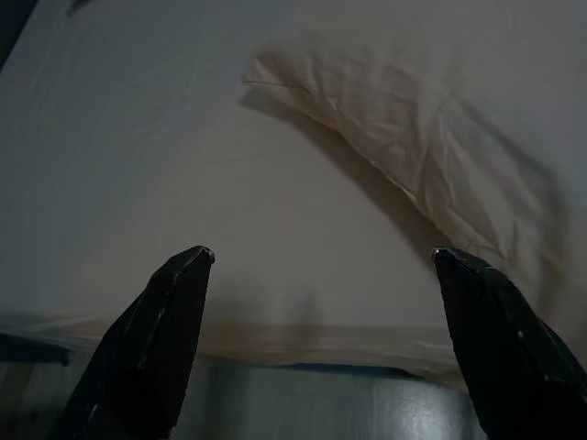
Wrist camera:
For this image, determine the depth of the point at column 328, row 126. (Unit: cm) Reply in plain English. The point at column 328, row 126 sits 35.7 cm from the camera.
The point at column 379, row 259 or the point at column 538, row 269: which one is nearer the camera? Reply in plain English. Between the point at column 379, row 259 and the point at column 538, row 269, the one that comes first in depth is the point at column 538, row 269.
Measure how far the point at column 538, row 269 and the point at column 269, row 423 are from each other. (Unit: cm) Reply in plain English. The 3D distance between the point at column 538, row 269 and the point at column 269, row 423 comes to 67.5 cm.
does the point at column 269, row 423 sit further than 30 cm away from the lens yes
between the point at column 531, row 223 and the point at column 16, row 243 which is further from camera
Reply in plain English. Between the point at column 531, row 223 and the point at column 16, row 243, the object deeper in the scene is the point at column 16, row 243.
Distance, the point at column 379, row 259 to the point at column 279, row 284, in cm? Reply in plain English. Taking depth into account, the point at column 379, row 259 and the point at column 279, row 284 are 9.5 cm apart.
